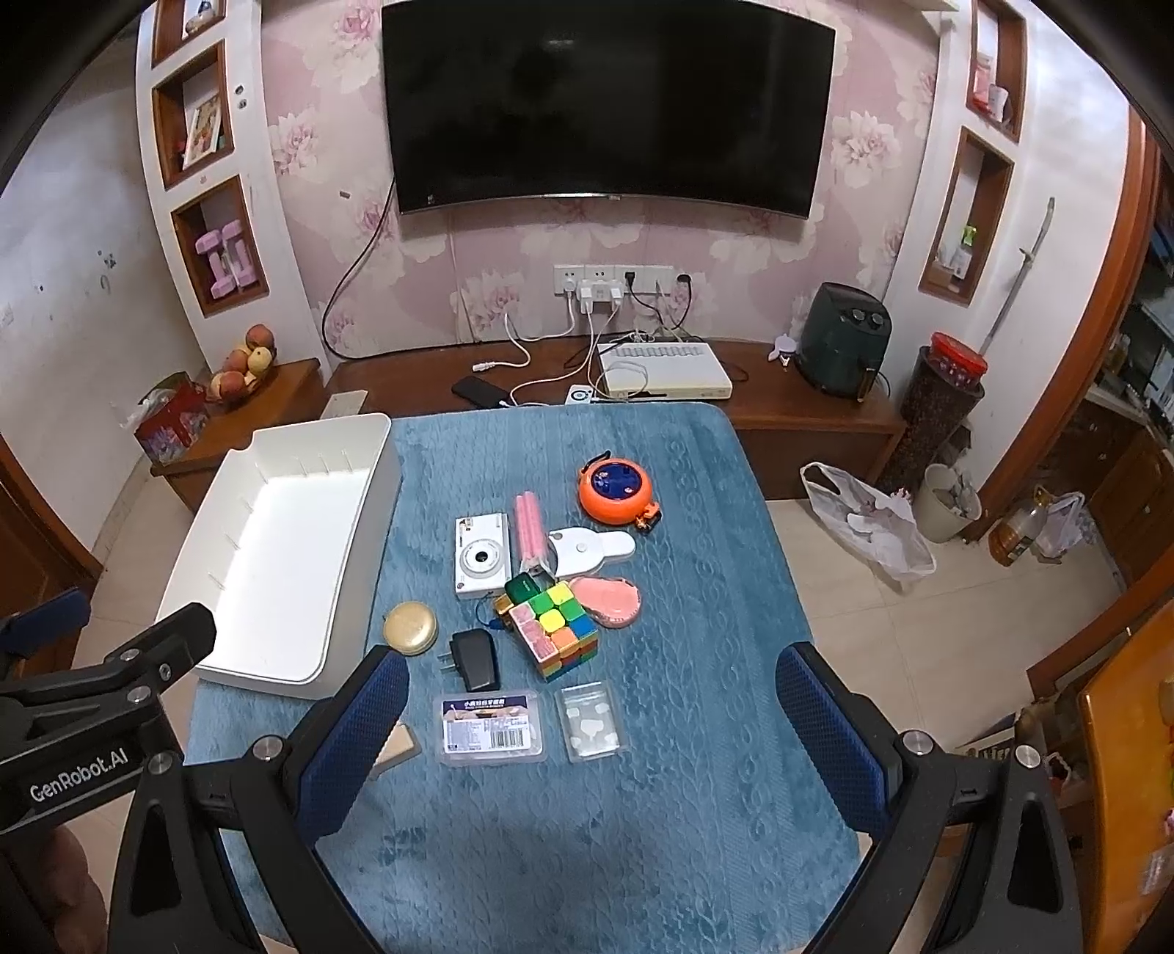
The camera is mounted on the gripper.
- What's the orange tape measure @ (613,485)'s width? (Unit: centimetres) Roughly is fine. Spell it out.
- Nine centimetres.
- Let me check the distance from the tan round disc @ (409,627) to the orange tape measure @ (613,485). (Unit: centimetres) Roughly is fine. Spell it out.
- Twenty-five centimetres.
